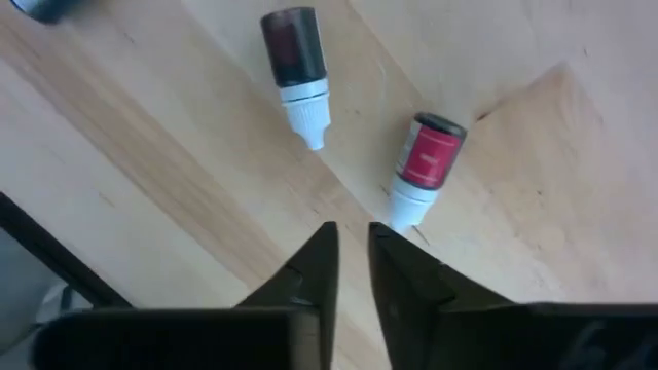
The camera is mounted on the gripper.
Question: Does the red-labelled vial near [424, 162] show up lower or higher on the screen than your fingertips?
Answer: higher

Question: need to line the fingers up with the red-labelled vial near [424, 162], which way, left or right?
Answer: right

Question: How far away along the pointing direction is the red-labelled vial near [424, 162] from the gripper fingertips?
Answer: approximately 0.6 inches

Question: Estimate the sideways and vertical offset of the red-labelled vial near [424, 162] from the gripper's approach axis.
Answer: 0.9 inches to the right, 0.8 inches up

